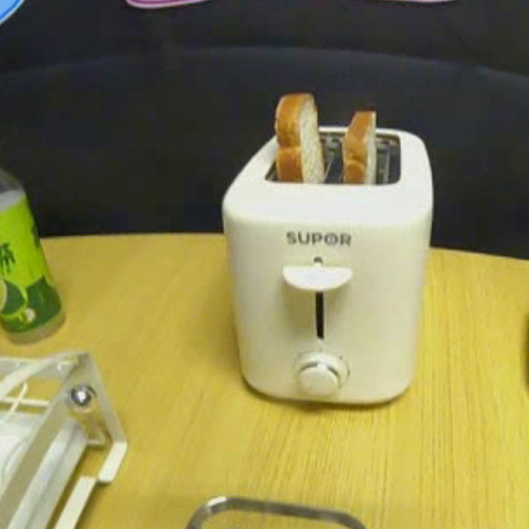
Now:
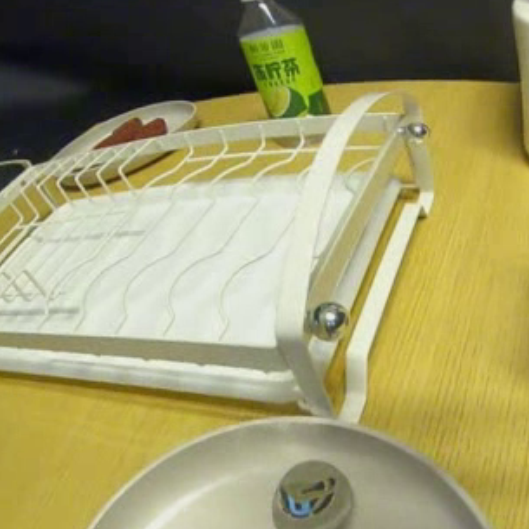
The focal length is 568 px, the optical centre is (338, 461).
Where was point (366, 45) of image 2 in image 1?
[131, 183]
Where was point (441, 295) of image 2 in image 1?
out of view
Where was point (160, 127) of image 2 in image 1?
out of view
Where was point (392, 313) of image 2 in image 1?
out of view
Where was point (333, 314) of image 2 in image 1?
out of view
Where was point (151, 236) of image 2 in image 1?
out of view
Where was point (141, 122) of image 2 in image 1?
out of view
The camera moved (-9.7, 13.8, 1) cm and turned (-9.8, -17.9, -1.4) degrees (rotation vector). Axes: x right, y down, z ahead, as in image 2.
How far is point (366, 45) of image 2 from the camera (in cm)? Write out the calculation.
Match in image 1: (131, 183)
Lens distortion: too large to triangulate
Estimated depth ≈ 53.2 cm
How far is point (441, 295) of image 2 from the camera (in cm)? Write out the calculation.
Match in image 1: out of view, so can't triangulate
Estimated depth ≈ 31.7 cm
